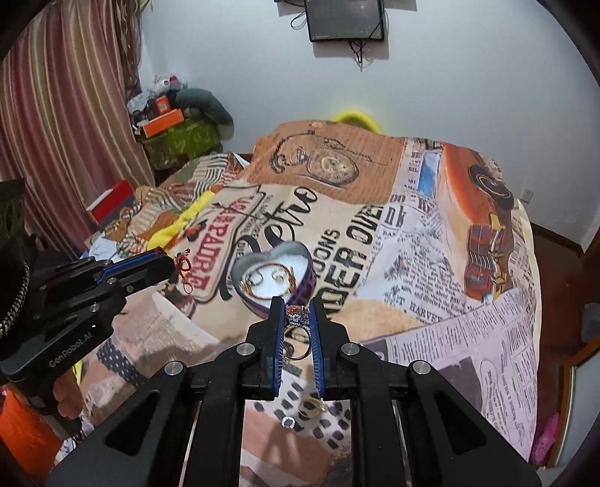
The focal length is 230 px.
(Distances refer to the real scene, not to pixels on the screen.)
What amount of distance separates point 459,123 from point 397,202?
1061mm

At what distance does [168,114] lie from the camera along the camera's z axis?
3.755 ft

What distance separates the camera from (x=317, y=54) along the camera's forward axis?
3.143ft

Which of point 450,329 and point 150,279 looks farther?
point 450,329

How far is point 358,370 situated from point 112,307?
0.414 feet

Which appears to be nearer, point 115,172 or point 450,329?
point 450,329

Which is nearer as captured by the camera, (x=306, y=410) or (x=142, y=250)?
(x=306, y=410)

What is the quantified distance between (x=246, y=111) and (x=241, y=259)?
4.909 ft

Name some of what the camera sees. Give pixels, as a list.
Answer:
- red cord [185, 265]
- cluster setting [298, 318]
- gold chain bracelet [279, 278]
- silver ring [287, 422]
- gold ring [317, 404]

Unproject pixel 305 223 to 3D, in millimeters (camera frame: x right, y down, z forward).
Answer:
(21, -40, 376)

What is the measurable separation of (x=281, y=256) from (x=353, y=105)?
122.1cm

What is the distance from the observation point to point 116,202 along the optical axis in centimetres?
95.1

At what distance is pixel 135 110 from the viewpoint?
4.022 ft

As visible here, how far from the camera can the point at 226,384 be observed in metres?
0.06

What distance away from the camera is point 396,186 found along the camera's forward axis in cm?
48.4

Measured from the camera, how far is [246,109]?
1394mm

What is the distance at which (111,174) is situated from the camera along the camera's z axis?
4.369 ft

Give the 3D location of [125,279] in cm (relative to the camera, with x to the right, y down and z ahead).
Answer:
(-10.8, 2.1, 12.1)
